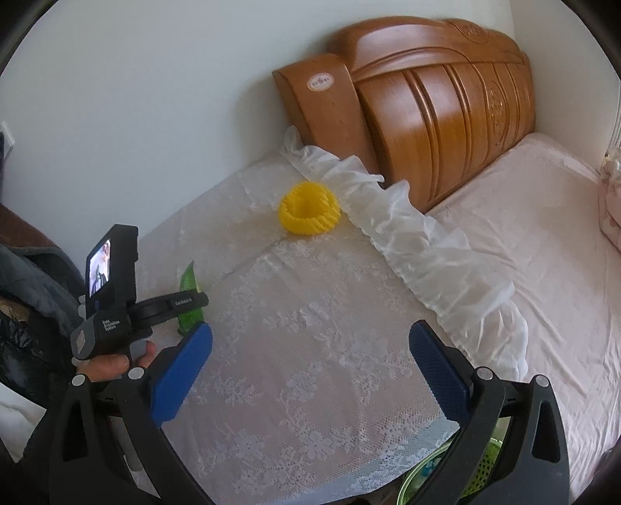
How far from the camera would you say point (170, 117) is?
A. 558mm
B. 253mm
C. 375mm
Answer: C.
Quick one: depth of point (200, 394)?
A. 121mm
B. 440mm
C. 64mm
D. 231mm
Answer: D.
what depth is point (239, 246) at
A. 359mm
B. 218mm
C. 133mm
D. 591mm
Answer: A.
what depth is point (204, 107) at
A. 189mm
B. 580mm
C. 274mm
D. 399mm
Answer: D.
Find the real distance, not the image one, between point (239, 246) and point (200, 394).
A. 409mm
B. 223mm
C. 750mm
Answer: B.
